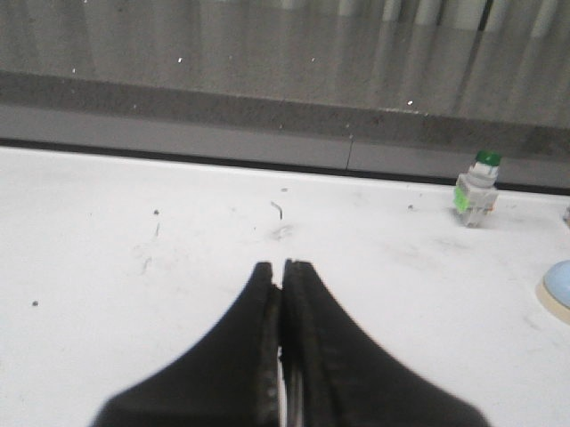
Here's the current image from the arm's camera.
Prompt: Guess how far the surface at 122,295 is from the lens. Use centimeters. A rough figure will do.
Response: Roughly 34cm

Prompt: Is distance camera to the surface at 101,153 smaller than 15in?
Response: No

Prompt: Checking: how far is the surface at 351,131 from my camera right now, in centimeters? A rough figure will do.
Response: Roughly 51cm

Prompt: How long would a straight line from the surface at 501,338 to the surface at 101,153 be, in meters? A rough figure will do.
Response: Roughly 0.47m

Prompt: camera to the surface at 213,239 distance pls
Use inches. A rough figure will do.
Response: Roughly 16in

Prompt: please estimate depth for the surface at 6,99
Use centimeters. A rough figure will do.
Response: Roughly 49cm

